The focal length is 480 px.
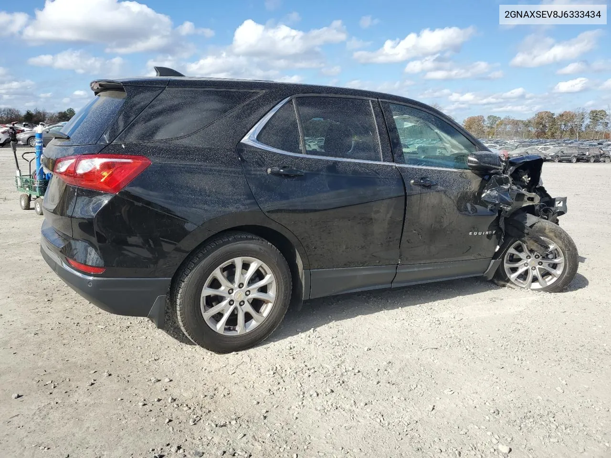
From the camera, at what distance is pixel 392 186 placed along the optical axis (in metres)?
3.86

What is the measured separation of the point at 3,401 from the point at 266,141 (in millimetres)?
2271

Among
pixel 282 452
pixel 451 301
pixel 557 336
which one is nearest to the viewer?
pixel 282 452

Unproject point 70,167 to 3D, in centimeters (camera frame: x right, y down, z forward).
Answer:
(-146, -38, 300)

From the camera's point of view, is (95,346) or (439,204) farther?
(439,204)

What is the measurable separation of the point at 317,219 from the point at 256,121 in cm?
83

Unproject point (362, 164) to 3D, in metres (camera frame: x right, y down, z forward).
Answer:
(0.45, -0.51, 3.79)

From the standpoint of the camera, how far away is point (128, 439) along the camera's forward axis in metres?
2.49

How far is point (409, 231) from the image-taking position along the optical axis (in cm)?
401

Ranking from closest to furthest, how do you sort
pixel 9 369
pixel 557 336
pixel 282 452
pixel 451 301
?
pixel 282 452 < pixel 9 369 < pixel 557 336 < pixel 451 301

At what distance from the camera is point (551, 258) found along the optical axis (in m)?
4.79

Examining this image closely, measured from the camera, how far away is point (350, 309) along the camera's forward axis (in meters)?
4.30

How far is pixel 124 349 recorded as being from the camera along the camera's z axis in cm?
345

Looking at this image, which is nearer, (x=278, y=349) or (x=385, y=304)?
(x=278, y=349)

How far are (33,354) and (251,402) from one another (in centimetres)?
162

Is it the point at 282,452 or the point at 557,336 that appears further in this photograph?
the point at 557,336

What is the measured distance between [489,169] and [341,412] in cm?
266

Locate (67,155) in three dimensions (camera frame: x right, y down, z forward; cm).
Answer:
(-151, -47, 306)

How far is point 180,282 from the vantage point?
10.5ft

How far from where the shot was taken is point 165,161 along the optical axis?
3.06 meters

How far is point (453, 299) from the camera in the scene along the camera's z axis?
15.2ft

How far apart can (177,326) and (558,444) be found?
2.73 m

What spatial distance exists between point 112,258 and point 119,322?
3.66ft
